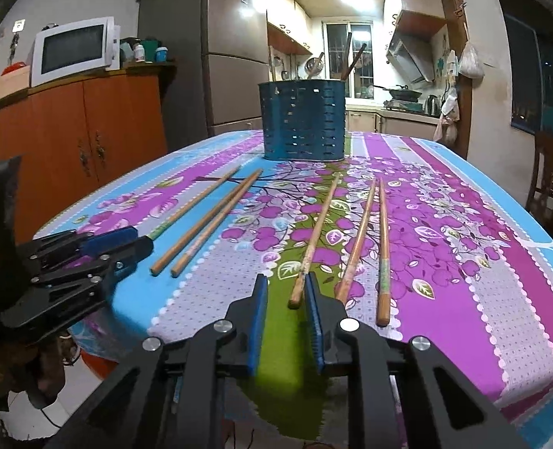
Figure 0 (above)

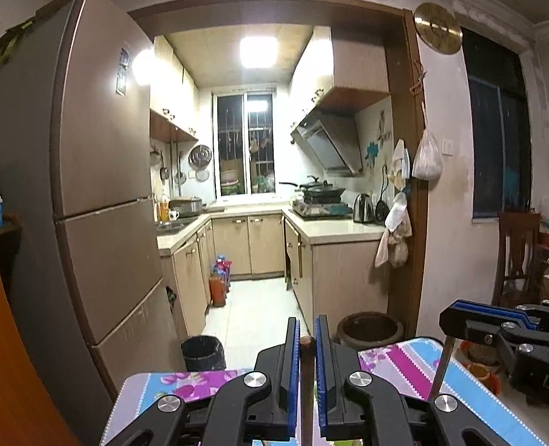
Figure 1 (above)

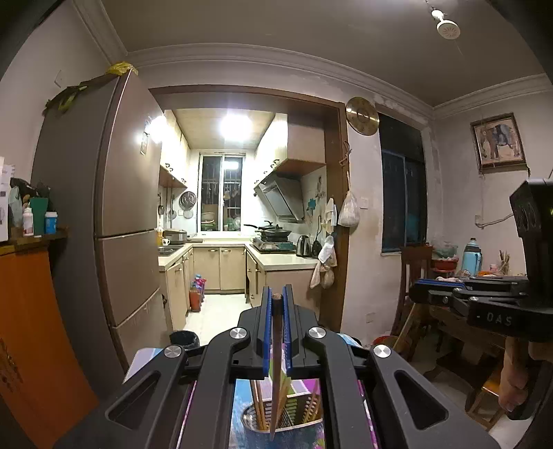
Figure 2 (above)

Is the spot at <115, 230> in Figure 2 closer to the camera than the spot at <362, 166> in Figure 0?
nope

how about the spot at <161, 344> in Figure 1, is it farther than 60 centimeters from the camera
yep

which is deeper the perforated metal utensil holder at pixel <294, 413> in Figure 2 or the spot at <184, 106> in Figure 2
the spot at <184, 106> in Figure 2

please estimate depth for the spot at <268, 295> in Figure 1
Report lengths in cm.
268.8 centimeters

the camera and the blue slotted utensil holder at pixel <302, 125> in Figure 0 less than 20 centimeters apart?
nope

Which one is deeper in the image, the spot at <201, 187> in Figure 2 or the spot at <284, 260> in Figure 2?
the spot at <201, 187> in Figure 2

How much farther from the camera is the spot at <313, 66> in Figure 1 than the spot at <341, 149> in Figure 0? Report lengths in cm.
149.9 centimeters

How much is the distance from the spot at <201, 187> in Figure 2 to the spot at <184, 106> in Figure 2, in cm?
210.2 centimeters

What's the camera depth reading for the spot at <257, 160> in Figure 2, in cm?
305.6 centimeters

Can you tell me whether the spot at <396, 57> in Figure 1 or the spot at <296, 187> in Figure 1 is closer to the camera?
the spot at <396, 57> in Figure 1

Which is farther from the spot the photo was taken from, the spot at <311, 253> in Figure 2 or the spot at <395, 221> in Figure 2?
the spot at <311, 253> in Figure 2

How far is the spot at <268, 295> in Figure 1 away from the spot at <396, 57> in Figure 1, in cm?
229.8 centimeters

